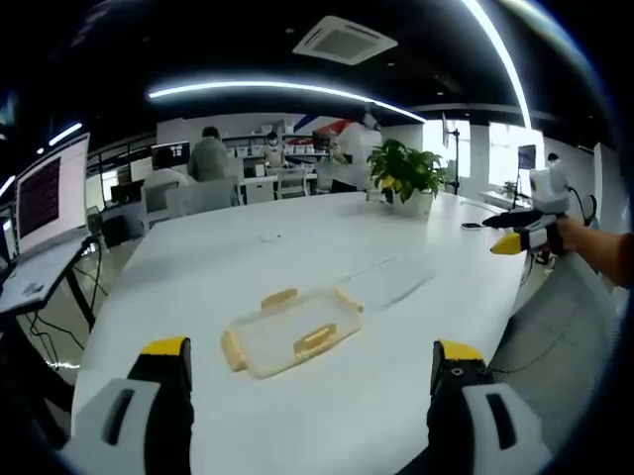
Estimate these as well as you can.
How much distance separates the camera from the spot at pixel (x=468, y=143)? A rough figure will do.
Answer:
13 feet
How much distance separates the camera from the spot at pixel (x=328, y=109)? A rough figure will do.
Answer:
18 feet
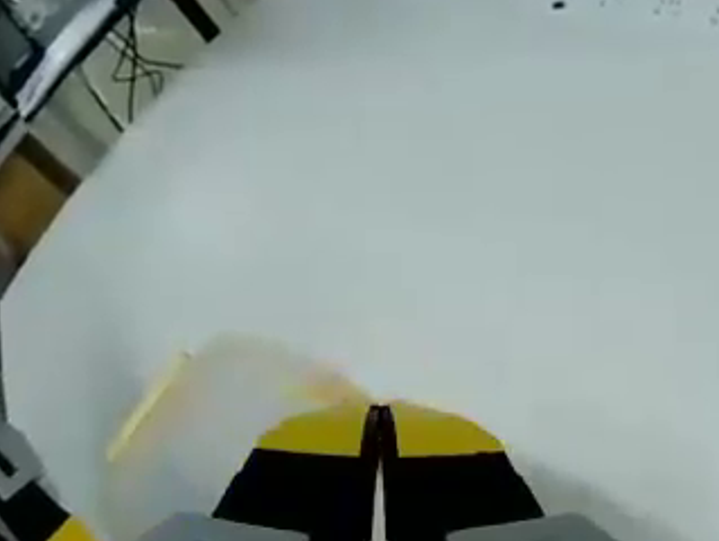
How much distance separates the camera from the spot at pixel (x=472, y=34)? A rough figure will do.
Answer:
1 foot
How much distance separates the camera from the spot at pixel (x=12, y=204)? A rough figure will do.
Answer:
5 feet
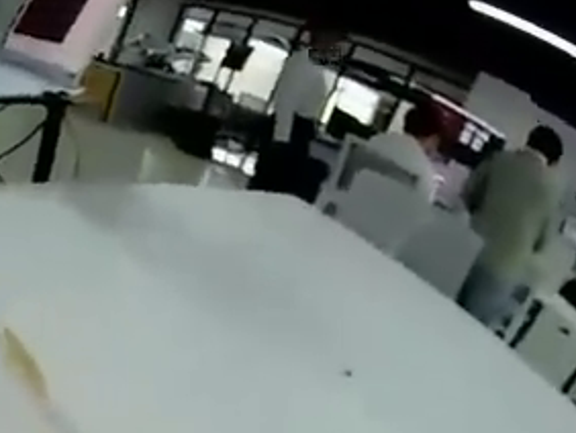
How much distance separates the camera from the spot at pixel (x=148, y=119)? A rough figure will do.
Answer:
16 feet
